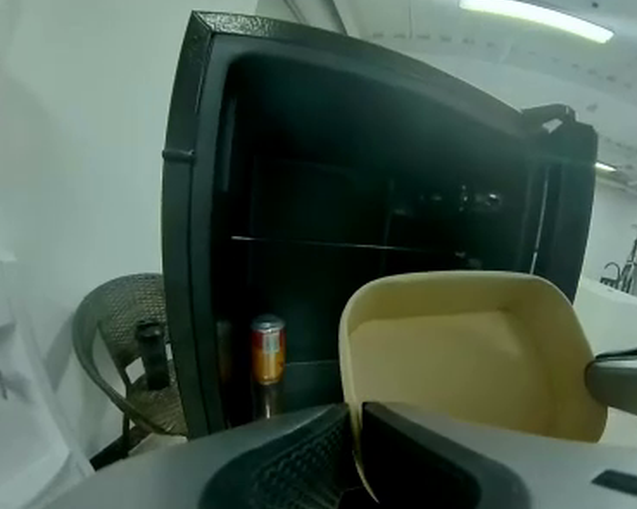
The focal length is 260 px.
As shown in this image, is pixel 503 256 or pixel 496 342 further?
pixel 503 256

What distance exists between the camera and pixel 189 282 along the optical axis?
0.172 m

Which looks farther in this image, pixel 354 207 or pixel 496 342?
pixel 354 207

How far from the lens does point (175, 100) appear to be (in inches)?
5.90

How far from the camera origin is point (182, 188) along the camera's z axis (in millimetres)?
161

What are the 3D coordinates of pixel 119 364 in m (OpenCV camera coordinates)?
(-0.592, 0.307, 0.636)

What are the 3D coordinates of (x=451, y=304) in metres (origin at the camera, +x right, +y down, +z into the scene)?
(0.083, 0.031, 0.148)

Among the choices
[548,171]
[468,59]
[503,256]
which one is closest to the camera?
[548,171]

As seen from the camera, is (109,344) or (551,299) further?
(109,344)

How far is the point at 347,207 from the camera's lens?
1.577 feet

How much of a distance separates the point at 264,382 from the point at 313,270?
8.80 inches

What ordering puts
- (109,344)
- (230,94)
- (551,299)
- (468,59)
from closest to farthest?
(551,299)
(230,94)
(109,344)
(468,59)

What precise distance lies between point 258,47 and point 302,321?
0.454 m

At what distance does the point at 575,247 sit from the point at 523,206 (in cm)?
7.6

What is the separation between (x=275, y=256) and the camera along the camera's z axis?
480 mm

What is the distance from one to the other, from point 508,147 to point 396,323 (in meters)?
0.237

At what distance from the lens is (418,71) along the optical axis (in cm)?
17.9

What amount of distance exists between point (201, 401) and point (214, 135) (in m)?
0.199

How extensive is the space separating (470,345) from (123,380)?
89.1 centimetres

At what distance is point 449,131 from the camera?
231mm

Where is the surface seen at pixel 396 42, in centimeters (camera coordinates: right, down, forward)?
(73.0, -221.3, 222.8)

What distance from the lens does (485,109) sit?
0.656 feet

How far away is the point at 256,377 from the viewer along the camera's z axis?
41.6 cm
